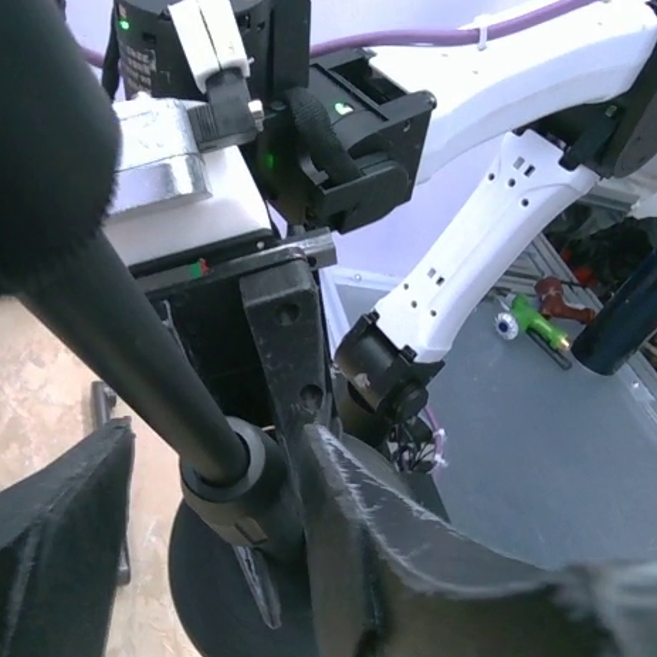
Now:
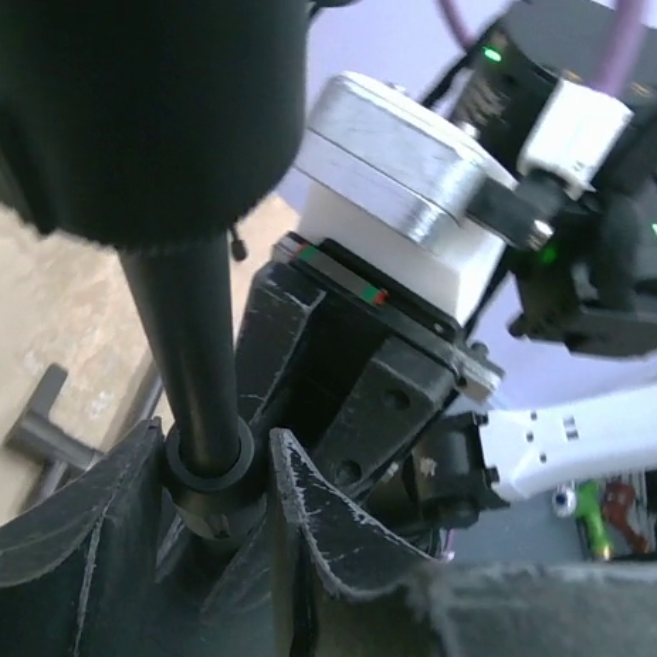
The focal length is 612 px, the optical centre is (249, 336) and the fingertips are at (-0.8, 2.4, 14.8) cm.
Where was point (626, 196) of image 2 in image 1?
[298, 87]
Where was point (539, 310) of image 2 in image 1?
[298, 212]
